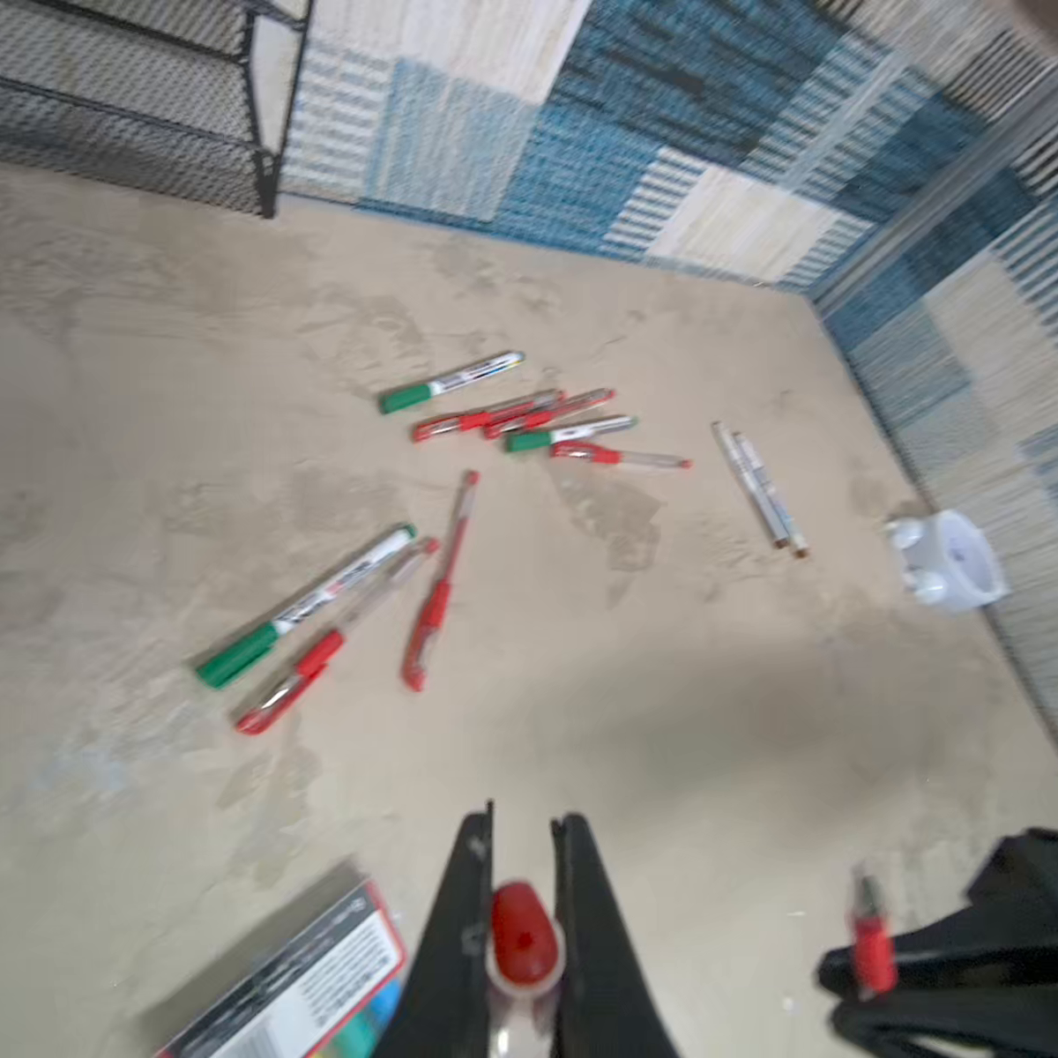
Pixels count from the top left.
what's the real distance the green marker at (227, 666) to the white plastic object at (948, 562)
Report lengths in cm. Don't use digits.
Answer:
Sixty-nine centimetres
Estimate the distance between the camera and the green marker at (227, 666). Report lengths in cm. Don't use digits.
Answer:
Twenty-nine centimetres
